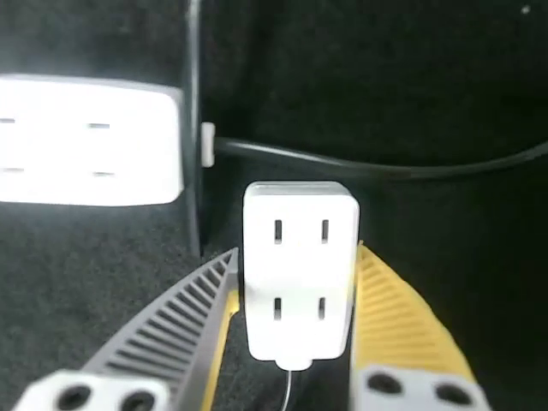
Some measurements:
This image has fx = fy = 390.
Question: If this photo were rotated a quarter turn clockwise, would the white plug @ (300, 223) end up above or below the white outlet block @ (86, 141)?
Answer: below

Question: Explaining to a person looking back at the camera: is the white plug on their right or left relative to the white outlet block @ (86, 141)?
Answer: left

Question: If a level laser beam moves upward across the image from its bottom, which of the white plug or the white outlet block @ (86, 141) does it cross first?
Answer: the white plug

